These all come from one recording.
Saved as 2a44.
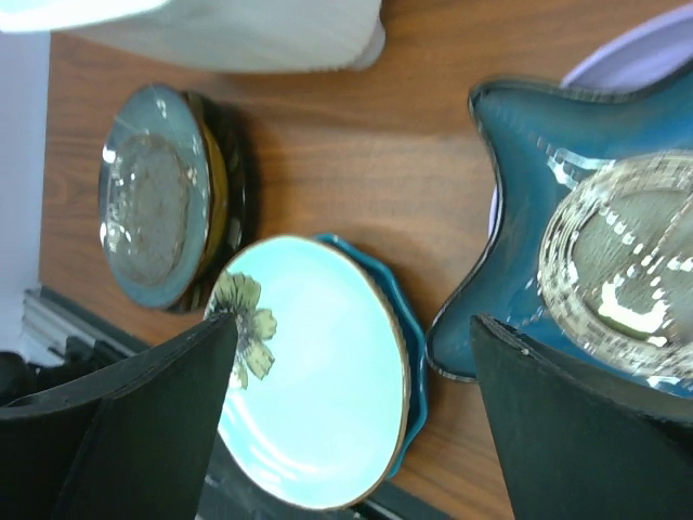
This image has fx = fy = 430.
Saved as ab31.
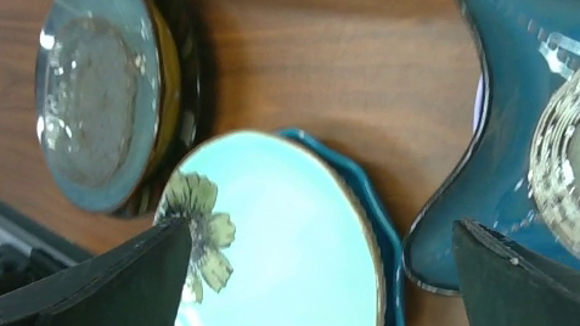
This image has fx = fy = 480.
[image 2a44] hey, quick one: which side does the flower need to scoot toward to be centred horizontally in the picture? right
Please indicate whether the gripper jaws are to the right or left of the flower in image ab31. right
